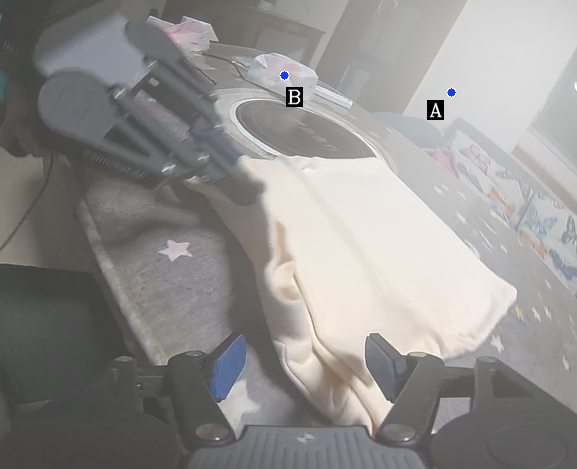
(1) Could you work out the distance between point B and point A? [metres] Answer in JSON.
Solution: {"estimate_m": 1.798}
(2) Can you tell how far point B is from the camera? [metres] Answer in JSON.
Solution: {"estimate_m": 0.545}
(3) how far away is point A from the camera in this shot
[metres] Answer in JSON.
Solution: {"estimate_m": 1.798}
